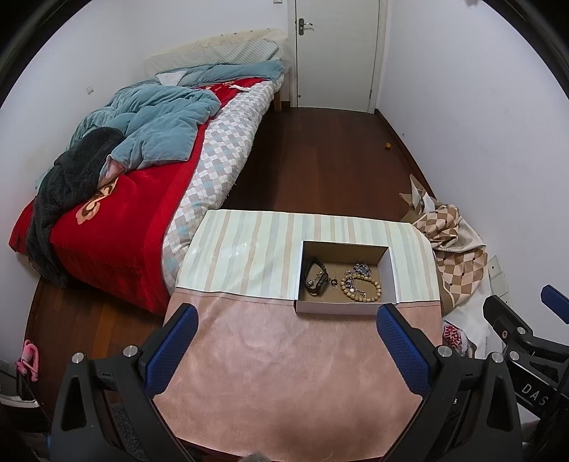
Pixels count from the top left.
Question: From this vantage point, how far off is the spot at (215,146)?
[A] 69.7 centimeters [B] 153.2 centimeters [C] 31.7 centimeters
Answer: A

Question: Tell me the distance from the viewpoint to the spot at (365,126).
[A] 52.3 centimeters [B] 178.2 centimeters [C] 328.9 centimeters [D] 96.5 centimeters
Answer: B

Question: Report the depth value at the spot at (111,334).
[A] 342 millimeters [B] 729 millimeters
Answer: B

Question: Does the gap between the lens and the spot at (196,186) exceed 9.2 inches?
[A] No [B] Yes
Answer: B

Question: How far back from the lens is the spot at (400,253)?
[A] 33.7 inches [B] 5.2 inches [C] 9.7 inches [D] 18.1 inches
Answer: D

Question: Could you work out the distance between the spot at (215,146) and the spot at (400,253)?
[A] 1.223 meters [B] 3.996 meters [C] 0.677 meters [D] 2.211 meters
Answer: C

